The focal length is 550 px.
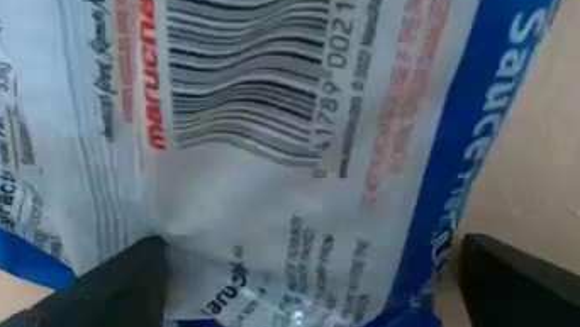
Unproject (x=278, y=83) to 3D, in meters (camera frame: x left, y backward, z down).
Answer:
(0.002, -0.074, -0.011)

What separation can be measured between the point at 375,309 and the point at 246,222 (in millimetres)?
26

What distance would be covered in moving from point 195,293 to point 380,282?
0.108 ft

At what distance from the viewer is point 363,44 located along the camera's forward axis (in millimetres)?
70

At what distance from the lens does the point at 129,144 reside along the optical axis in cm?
8.4

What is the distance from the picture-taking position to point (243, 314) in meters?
0.095

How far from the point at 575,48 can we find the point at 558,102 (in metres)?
0.011

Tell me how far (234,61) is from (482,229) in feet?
0.201

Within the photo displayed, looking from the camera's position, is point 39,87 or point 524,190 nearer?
point 39,87

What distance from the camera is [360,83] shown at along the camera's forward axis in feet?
0.237

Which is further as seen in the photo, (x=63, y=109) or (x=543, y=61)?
(x=543, y=61)

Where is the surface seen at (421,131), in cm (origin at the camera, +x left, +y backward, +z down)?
(-1.8, -7.6, -0.4)

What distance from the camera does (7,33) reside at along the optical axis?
80 mm

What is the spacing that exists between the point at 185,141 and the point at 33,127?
1.04 inches

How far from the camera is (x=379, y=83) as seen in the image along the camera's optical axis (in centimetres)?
7.2

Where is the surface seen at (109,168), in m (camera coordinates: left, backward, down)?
(0.029, -0.088, 0.001)

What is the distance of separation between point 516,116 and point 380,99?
4.6cm

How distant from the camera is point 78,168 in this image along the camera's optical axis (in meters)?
0.088

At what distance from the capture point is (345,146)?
0.253 ft

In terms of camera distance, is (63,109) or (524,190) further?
(524,190)

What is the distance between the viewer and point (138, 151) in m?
0.084
